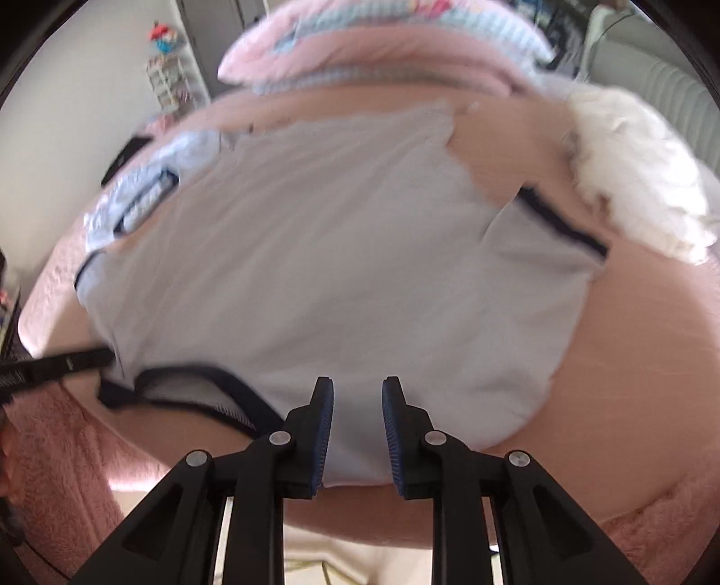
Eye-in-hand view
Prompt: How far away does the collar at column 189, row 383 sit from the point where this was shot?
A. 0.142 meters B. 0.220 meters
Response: A. 0.142 meters

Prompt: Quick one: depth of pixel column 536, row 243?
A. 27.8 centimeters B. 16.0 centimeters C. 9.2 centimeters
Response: B. 16.0 centimeters

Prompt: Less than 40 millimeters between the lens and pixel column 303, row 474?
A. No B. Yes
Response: A. No

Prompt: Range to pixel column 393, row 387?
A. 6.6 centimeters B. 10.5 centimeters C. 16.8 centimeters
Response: B. 10.5 centimeters

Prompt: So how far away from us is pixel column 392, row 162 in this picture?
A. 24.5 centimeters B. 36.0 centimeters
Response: A. 24.5 centimeters

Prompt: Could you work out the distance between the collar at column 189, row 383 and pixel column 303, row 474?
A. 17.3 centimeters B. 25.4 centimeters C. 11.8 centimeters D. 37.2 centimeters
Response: C. 11.8 centimeters

